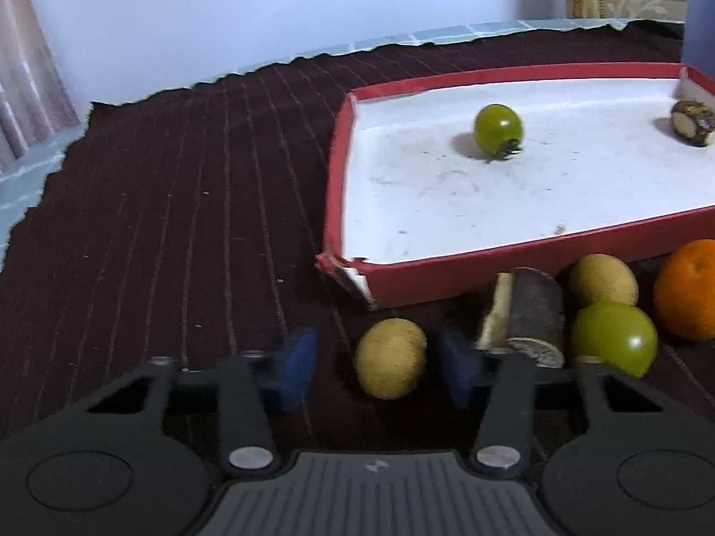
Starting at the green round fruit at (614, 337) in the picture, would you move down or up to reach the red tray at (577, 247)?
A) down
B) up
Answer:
B)
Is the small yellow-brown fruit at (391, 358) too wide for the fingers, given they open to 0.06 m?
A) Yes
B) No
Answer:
B)
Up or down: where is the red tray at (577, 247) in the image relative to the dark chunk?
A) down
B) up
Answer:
A)
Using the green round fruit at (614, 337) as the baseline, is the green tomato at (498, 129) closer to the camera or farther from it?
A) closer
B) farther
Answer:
B)
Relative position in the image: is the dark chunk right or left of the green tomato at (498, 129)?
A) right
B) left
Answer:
A)
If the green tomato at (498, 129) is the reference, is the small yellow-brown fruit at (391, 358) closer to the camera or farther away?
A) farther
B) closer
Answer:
B)
